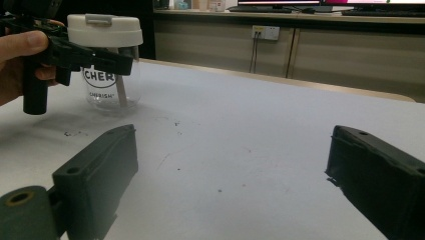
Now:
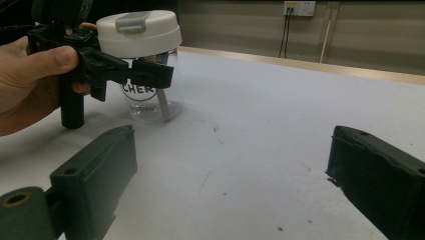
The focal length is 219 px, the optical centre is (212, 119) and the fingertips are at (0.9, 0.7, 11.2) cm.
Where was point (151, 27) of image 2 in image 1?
[117, 24]
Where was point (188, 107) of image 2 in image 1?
[146, 104]
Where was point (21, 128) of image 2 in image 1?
out of view
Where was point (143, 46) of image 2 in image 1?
[108, 38]
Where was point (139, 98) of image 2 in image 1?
[100, 85]
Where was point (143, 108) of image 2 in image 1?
[102, 95]
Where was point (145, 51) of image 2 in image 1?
[109, 43]
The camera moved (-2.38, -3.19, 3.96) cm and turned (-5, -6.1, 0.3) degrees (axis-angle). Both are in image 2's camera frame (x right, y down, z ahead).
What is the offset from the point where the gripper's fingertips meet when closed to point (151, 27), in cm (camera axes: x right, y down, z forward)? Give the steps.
Match in image 1: (117, 24)
Lens distortion: small, but there's too little parallax to triangulate reliably
Estimated depth ~ 19.7 cm
Right of the camera = (x - centre x) * depth / focal length = (151 - 212) * 19.7 / 219 = -5.5 cm
Down from the camera = (y - centre y) * depth / focal length = (27 - 119) * 19.7 / 219 = -8.3 cm
From the fingertips = (right, down, depth) - fingertips = (-5.5, -8.3, 19.7) - (0.9, 0.7, 11.2) = (-6.4, -9.0, 8.5) cm
Would the fingertips close on that exact spot? no
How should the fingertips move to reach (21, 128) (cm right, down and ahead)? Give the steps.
Match in image 1: out of view, so can't triangulate
Estimated depth ~ 21.2 cm
Right of the camera ~ -18.7 cm
Down from the camera ~ 0.9 cm
From the fingertips = (right, down, depth) - fingertips = (-18.7, 0.9, 21.2) - (0.9, 0.7, 11.2) = (-19.6, 0.2, 10.0) cm
Would the fingertips close on that exact spot? no
